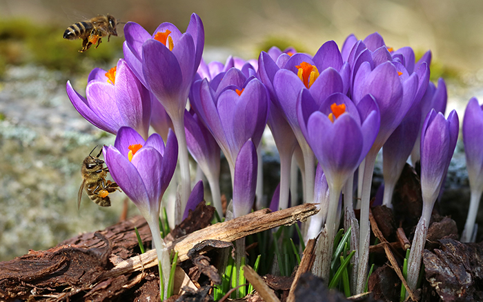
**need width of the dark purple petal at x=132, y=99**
About 12mm.

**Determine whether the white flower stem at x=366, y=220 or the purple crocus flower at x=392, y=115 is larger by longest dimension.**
The purple crocus flower.

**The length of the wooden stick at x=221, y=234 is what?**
About 75mm.

